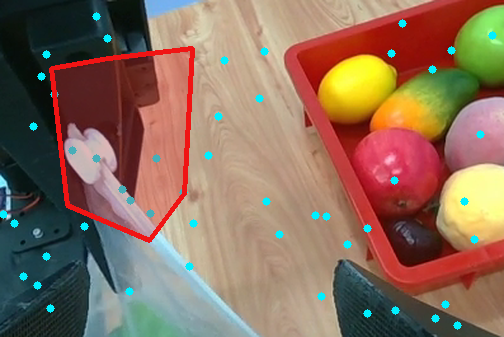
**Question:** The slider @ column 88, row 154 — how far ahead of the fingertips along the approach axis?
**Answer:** 1.4 inches

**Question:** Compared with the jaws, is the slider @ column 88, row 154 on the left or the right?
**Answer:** left

